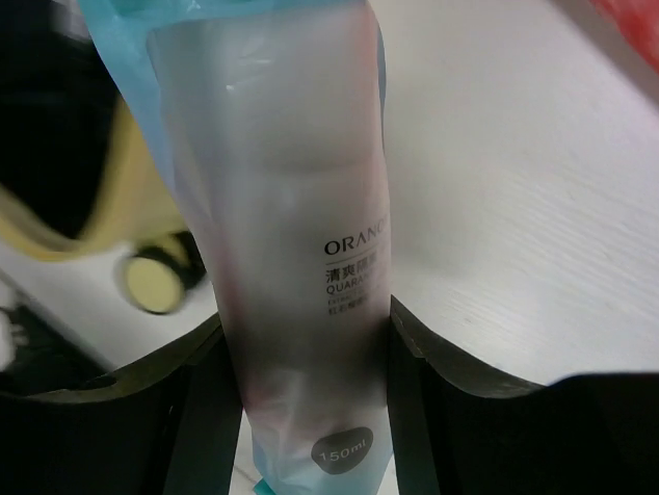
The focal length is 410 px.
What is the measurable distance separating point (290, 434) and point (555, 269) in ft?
0.588

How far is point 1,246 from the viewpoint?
498 mm

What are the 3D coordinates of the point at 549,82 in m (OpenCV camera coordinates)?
(0.113, -0.085, 0.209)

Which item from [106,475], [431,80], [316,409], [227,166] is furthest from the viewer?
[431,80]

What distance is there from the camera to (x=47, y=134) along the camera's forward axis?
13.17 inches

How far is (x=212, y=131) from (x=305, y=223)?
0.091 feet

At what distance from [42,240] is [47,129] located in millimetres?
146

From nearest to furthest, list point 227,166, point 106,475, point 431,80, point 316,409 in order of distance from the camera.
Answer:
1. point 106,475
2. point 227,166
3. point 316,409
4. point 431,80

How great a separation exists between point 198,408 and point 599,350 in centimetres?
23.1

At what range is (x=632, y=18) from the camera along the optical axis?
0.168 meters

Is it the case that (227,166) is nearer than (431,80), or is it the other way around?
(227,166)

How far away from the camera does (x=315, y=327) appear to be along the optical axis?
10.4 cm

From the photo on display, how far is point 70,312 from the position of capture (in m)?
0.464

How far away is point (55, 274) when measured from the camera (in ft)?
1.501

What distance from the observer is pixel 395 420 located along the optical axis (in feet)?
0.353

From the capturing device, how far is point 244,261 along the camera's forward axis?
0.098 metres

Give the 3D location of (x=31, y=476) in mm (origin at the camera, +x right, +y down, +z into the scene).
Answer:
(-31, 24, 43)

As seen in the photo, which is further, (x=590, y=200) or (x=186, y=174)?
(x=590, y=200)

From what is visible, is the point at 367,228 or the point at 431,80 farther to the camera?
the point at 431,80

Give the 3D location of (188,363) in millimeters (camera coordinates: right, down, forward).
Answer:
(-30, 24, 86)

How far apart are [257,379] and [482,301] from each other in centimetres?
17.7

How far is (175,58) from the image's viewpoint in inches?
3.22

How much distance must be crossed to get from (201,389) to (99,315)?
1.378 feet
